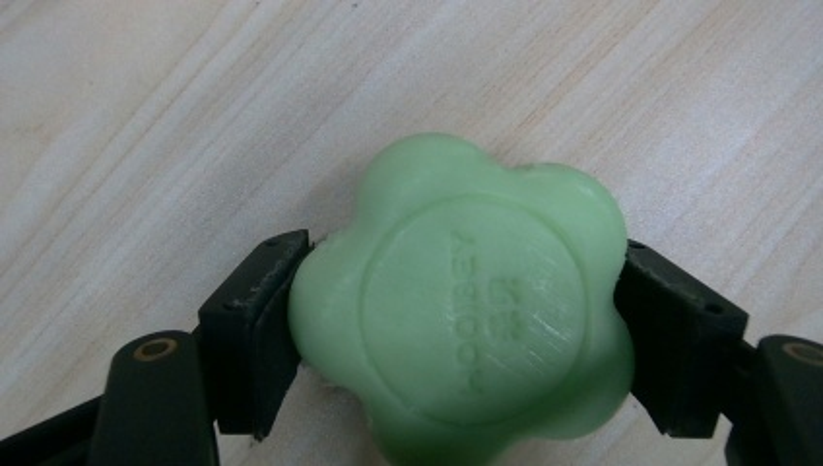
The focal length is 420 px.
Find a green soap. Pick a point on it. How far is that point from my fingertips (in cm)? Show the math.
Where the fingertips would meet: at (447, 261), depth ≈ 11.4 cm
Green soap: at (455, 319), depth ≈ 6.5 cm
Ahead = object depth - fingertip depth = 6.5 - 11.4 = -4.9 cm
Right of the fingertips ≈ -0.3 cm
Down from the fingertips ≈ 0.6 cm
Total distance = sqrt(ahead^2 + right^2 + down^2) = sqrt((-4.9)^2 + (-0.3)^2 + 0.6^2) = 4.9 cm
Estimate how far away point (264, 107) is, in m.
0.107
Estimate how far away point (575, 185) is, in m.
0.068
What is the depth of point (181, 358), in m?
0.062
